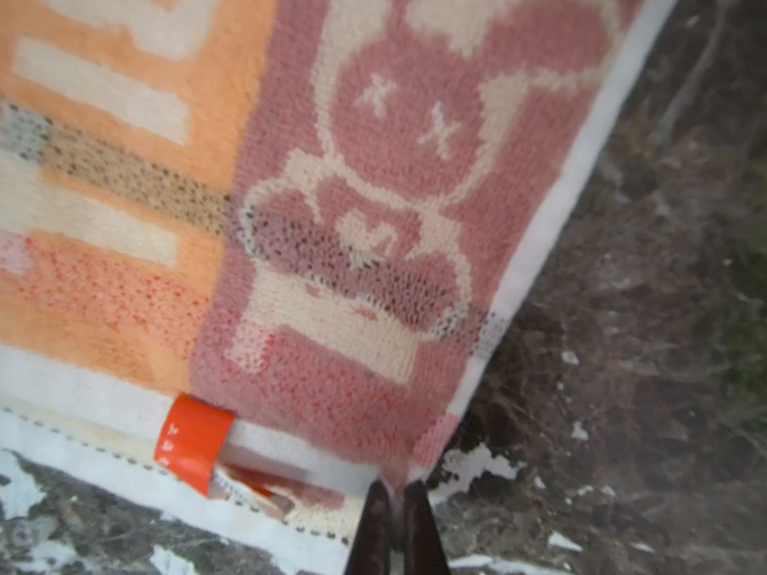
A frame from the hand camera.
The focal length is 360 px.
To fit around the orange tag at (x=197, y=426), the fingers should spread 14 millimetres.
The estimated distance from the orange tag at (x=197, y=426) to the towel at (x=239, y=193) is 54 millimetres.
